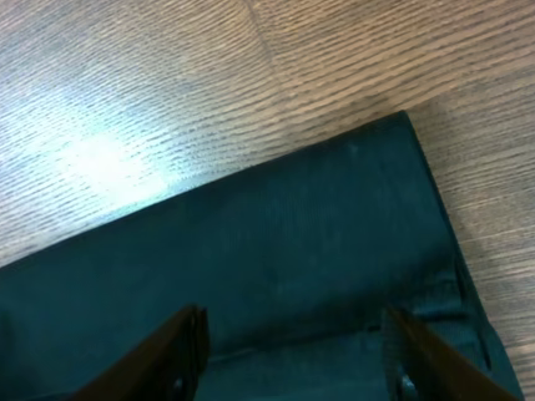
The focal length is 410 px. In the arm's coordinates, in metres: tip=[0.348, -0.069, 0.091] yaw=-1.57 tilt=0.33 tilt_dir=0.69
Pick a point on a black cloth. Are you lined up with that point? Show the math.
Black cloth: at (311, 239)
Going straight down, the gripper lands at: (339, 216)
Error right in the picture ≈ -0.013 m
Error up in the picture ≈ -0.013 m
Picture right, in the arm's axes = (cos(yaw), sin(yaw)) = (cos(-1.57), sin(-1.57)) = (0.001, -1.000)
Picture up, in the arm's axes = (-sin(yaw), cos(yaw)) = (1.000, 0.001)
Move = error right · picture right + error up · picture up = -0.013 · (0.001, -1.000) + (-0.013) · (1.000, 0.001) = (-0.013, 0.013) m
Goal = tip + move = (0.348, -0.069) + (-0.013, 0.013) = (0.335, -0.056) m
Distance to move = √((-0.013)² + 0.013²) = 0.018 m
Lined up (within 0.02 m)? 0.018 < 0.02, so yes
